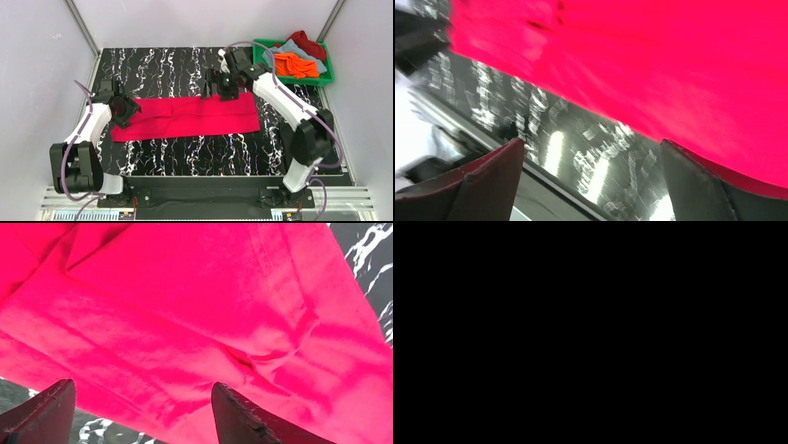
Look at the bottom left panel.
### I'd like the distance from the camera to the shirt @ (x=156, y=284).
approximately 19.0 cm

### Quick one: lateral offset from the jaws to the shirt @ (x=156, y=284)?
right 0.6 cm

